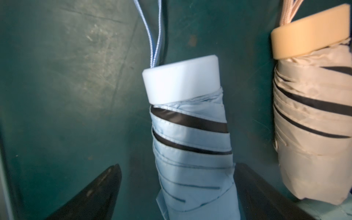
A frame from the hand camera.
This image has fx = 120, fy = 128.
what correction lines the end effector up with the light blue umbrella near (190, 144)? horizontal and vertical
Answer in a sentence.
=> You point straight at the light blue umbrella near (190, 144) after moving 1.0 cm to the right and 2.9 cm up.
